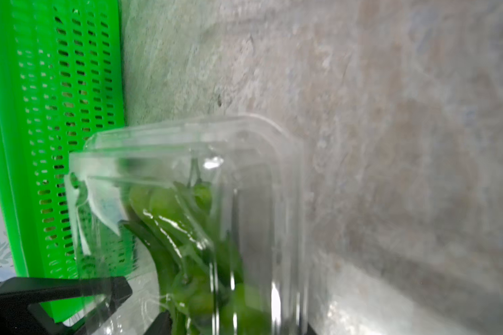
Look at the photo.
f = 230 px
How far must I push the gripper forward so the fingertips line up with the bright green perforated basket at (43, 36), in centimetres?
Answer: 15.4
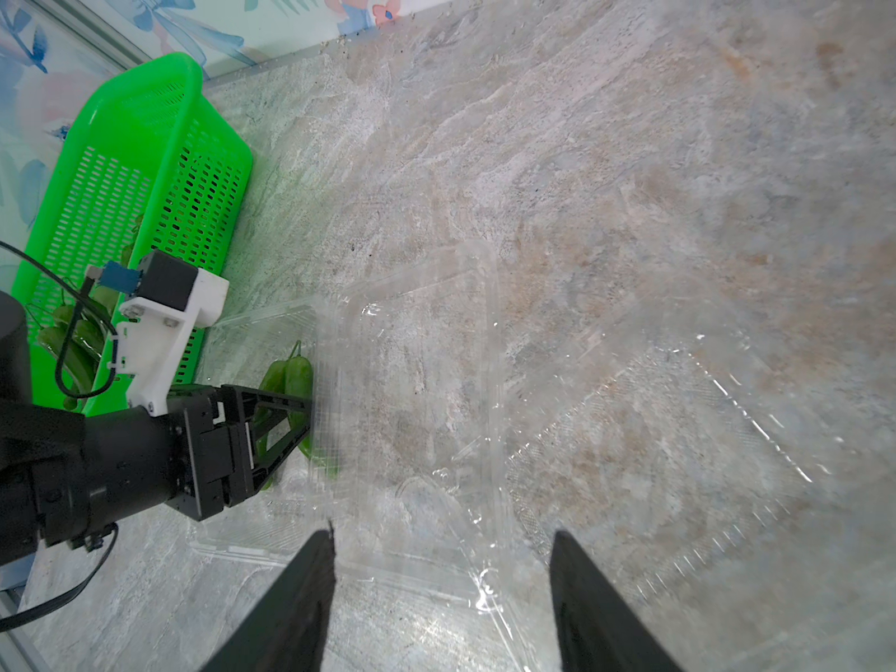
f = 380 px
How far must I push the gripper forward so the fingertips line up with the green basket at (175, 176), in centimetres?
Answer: 32.1
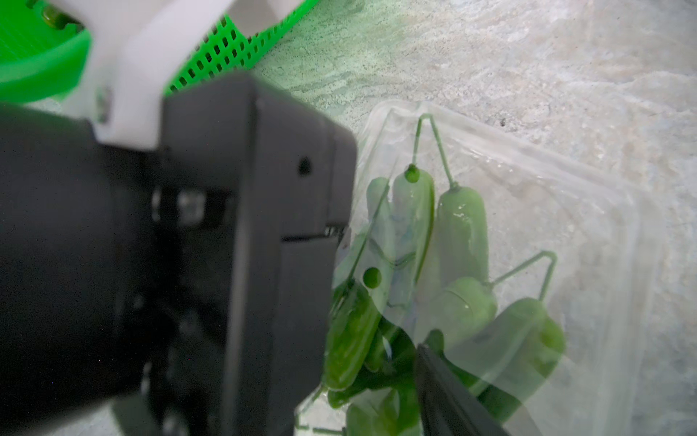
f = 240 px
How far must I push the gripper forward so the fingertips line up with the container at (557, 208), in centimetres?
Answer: 9.7
